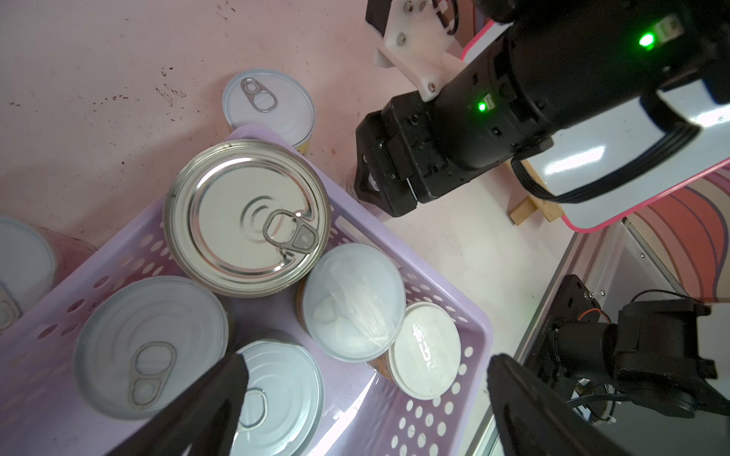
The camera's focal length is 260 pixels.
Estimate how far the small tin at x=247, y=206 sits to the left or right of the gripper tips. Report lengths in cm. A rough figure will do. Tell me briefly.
7 centimetres to the left or so.
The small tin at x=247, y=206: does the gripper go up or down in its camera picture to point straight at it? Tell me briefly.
I'd say up.
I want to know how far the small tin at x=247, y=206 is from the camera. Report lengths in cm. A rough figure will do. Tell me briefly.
Its depth is about 14 centimetres.
